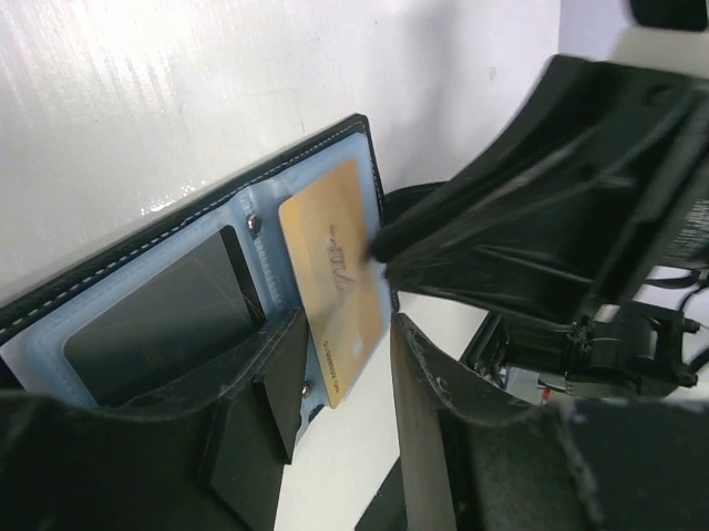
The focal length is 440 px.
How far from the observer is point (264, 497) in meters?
0.095

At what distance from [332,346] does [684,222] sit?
0.144 m

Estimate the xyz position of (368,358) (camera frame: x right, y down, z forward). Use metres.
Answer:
(0.004, 0.041, 0.199)

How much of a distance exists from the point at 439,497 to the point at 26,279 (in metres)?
0.090

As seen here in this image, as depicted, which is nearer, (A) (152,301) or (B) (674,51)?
(A) (152,301)

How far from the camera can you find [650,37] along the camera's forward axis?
0.170 metres

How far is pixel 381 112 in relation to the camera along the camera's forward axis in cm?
19.8

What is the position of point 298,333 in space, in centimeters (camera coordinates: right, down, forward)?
(-1.9, 2.0, 13.7)

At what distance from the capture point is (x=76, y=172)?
0.094 m

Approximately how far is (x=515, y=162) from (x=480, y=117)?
14.9 centimetres

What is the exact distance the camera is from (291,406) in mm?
127

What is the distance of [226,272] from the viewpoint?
0.404ft

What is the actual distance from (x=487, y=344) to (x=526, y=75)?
259 mm

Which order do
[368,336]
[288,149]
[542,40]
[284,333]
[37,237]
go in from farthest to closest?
1. [542,40]
2. [368,336]
3. [288,149]
4. [284,333]
5. [37,237]

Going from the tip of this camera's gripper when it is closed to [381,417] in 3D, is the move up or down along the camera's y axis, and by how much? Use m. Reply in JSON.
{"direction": "down", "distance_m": 0.066}

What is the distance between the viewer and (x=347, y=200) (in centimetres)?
17.0

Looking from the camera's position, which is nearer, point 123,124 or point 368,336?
point 123,124

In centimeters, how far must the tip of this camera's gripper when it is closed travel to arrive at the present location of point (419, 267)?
4.0

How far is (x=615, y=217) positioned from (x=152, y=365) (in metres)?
0.165

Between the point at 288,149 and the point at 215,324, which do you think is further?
the point at 288,149

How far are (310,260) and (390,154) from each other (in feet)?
0.272

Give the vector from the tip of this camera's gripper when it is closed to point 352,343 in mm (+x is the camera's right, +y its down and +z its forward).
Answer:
(2, 15, 36)

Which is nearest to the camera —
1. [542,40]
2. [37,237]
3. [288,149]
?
[37,237]

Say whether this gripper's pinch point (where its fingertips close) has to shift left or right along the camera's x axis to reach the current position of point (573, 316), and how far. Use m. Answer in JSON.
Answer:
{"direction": "right", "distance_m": 0.093}

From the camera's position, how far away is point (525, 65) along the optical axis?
0.405 m

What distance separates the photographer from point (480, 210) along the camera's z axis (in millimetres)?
167

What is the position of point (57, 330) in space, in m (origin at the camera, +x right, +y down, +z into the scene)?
(-0.064, 0.013, 0.090)
